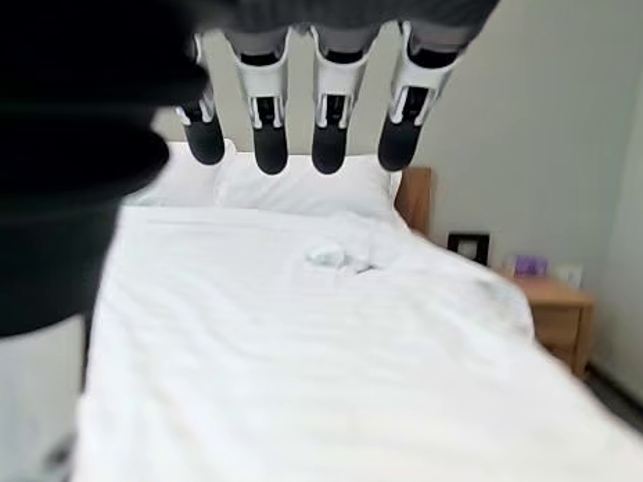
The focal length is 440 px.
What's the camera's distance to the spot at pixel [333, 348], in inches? It's 16.4 in away.
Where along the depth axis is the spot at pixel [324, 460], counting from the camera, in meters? Roughly 0.281 m from the viewpoint.
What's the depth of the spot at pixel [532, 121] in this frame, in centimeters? Around 141.0 cm.
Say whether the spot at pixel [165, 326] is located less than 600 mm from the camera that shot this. yes
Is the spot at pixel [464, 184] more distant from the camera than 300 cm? no
